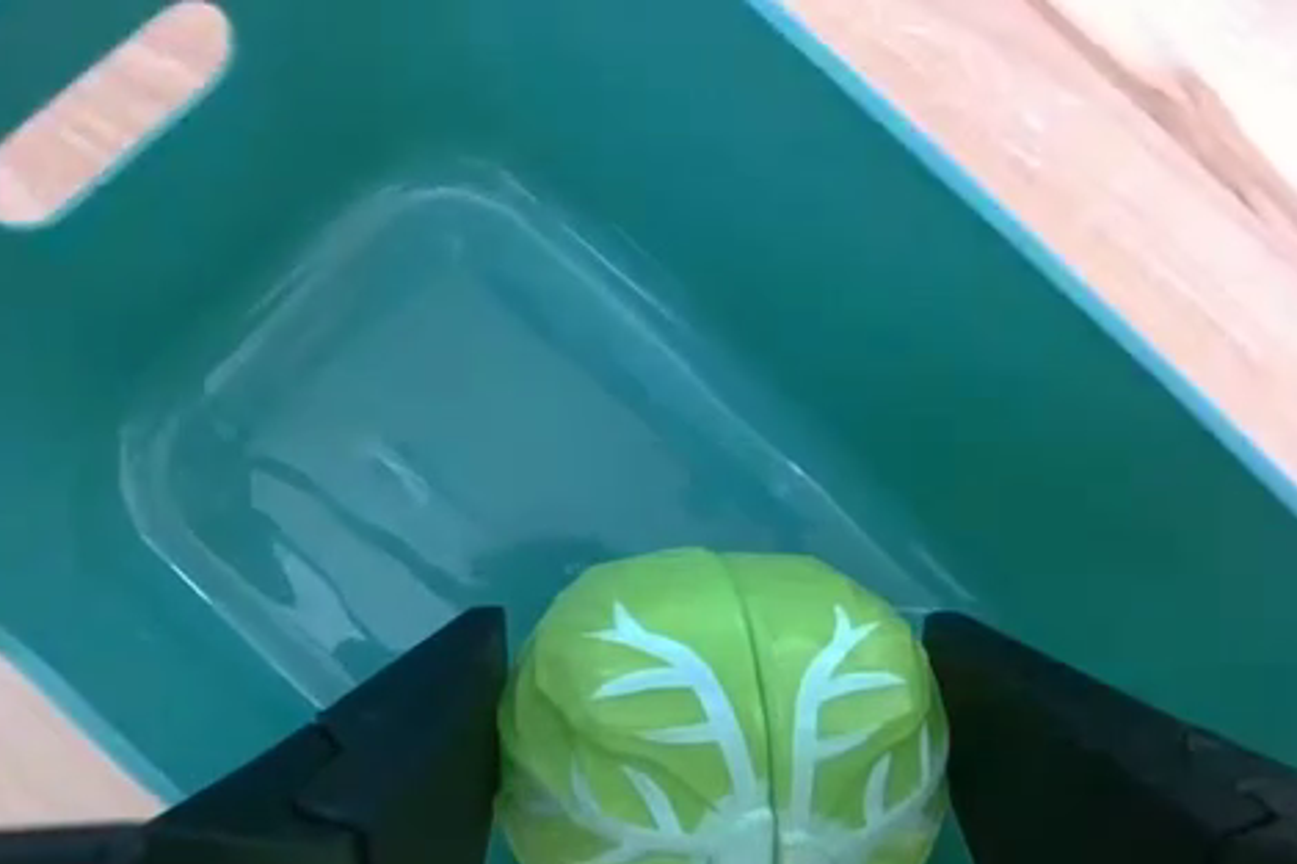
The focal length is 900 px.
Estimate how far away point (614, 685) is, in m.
0.090
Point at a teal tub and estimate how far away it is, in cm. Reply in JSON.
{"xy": [539, 293], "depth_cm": 14.1}
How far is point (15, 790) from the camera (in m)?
0.125
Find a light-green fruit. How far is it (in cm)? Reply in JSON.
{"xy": [721, 727], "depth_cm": 8.8}
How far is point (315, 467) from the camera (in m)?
0.134
